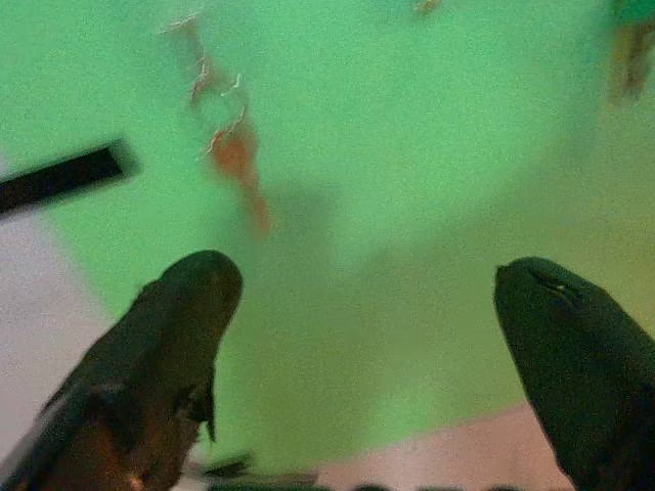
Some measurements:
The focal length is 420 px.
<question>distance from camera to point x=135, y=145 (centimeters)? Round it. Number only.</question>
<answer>18</answer>
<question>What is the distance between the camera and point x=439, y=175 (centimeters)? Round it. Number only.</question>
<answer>21</answer>
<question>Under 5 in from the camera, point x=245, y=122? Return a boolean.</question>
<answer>false</answer>
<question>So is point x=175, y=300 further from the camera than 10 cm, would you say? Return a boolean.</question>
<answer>false</answer>
